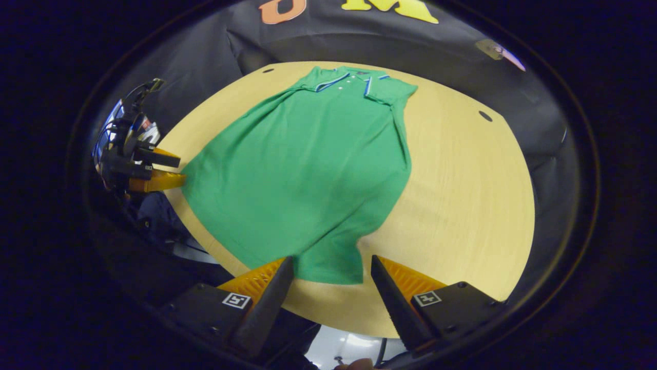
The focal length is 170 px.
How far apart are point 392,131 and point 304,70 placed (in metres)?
0.495

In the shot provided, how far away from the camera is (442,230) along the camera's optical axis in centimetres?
15.9

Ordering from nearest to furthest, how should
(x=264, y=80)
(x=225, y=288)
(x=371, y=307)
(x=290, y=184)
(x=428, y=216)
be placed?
(x=225, y=288) < (x=371, y=307) < (x=428, y=216) < (x=290, y=184) < (x=264, y=80)

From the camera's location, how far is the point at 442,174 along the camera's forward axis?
0.196 meters

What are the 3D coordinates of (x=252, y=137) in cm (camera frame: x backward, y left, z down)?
(-26.1, 14.1, -10.6)

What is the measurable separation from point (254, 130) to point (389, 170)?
0.829 ft

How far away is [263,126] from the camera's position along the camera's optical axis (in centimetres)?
27.5

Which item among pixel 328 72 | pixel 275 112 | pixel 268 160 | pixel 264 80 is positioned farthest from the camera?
pixel 264 80

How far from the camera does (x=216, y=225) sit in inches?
7.33

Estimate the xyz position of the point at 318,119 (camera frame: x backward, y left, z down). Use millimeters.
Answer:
(-271, 20, -143)

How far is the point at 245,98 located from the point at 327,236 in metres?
0.503

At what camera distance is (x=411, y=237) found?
16.2cm

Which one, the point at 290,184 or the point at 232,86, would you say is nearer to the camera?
the point at 290,184

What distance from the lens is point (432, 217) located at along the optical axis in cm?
16.9

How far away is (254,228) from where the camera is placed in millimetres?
180

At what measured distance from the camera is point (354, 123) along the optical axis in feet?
0.850

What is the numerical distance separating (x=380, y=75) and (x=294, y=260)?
56.8 cm

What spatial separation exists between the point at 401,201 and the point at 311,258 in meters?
0.128

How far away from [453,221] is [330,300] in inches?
7.13

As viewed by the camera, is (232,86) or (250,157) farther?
(232,86)

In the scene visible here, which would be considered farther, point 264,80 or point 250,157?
point 264,80

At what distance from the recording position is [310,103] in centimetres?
30.4

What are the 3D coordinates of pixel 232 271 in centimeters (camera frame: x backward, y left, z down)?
(-15.8, 12.4, 11.8)
